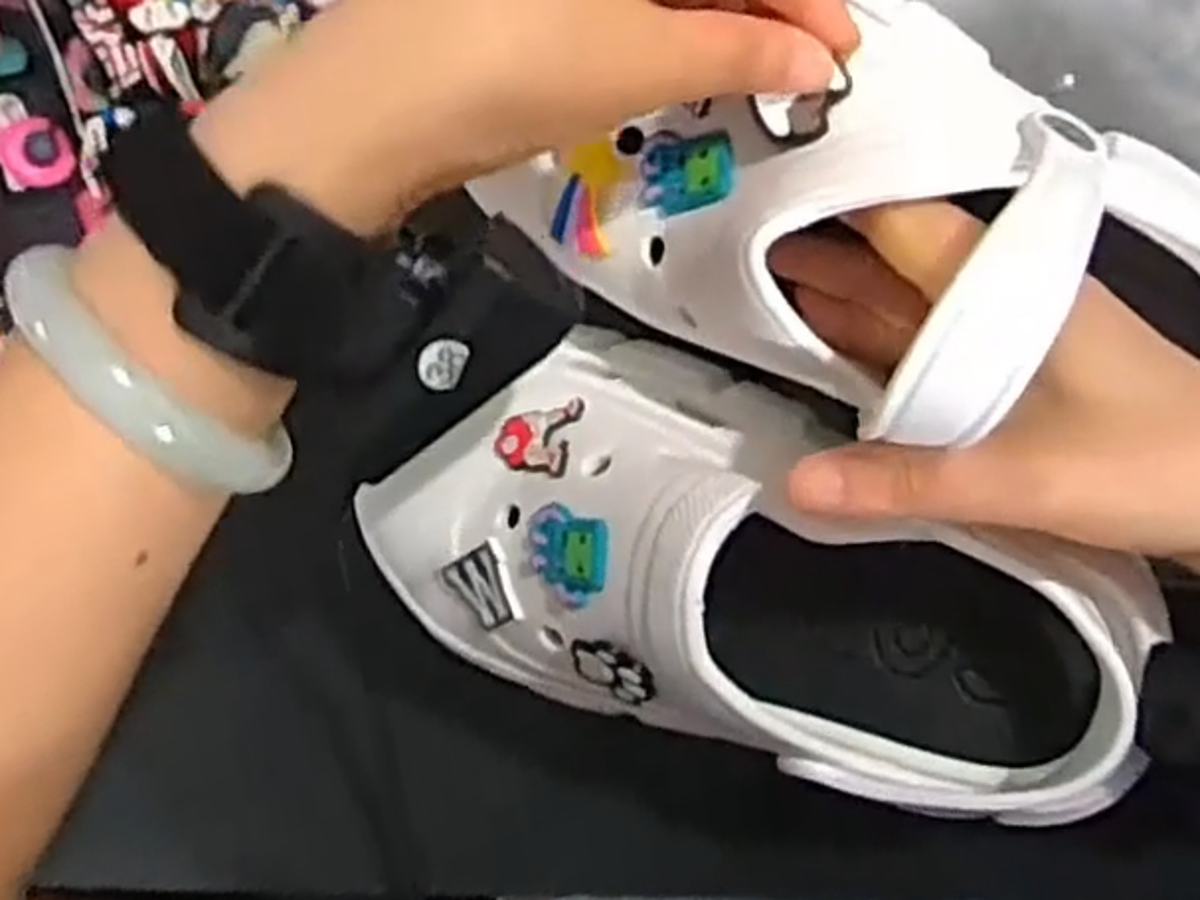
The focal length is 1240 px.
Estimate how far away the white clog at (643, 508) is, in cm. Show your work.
Edges: (354, 491), (1146, 759)
Real span ≈ 23.3 cm
Apparent span = √((1146 − 354)² + (759 − 491)²) = 836 px
Depth = focal length × real span ÷ apparent span = 1240 × 23.3 ÷ 836 = 34.6 cm
